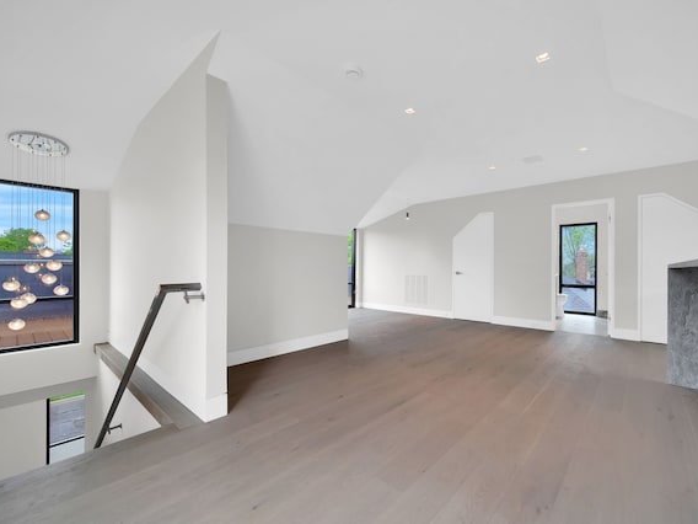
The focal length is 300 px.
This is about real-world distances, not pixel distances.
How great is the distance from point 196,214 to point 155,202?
1054 millimetres

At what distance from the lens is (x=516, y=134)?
11.8 feet

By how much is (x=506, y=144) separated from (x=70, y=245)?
611 centimetres

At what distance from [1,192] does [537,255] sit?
26.3ft

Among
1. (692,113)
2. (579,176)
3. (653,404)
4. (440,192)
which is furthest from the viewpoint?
(440,192)

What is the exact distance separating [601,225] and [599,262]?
92 cm

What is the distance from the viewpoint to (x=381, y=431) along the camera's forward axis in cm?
203

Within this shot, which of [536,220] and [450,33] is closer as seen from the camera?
[450,33]

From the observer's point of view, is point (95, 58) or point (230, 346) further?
point (230, 346)

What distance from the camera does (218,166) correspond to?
2.22 metres

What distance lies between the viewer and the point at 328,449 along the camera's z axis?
1.82 m

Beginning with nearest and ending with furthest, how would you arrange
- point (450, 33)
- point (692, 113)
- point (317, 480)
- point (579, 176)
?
point (317, 480)
point (450, 33)
point (692, 113)
point (579, 176)

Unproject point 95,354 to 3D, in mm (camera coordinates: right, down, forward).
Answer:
(-3690, 1347, 4394)

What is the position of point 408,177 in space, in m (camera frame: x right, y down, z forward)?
(1.03, -1.46, 5.26)

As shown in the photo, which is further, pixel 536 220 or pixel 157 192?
pixel 536 220

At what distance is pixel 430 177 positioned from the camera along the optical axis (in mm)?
5291

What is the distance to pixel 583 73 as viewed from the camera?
247 cm

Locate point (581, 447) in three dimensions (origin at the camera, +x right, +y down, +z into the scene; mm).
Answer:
(1412, 1121, 1848)

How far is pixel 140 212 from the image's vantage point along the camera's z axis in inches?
132

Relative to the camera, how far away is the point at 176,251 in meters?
2.59

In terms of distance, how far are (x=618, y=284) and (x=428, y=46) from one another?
4.87 meters

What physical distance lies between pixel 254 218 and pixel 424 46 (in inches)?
95.0

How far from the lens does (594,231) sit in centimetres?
781
